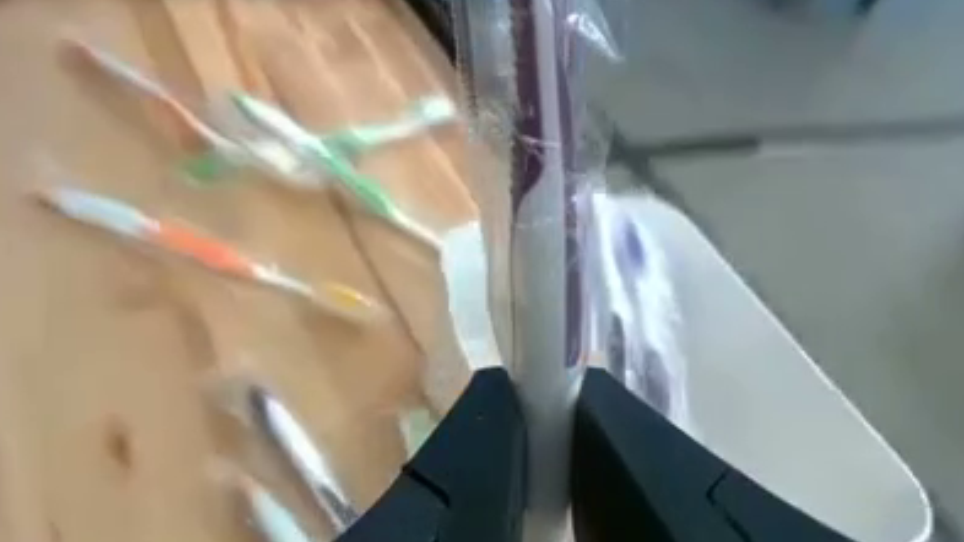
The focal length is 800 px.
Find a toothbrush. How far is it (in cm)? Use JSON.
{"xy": [87, 207], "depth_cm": 39.6}
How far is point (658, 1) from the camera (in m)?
2.869
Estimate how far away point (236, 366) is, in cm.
36.1
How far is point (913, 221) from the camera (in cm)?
231.7
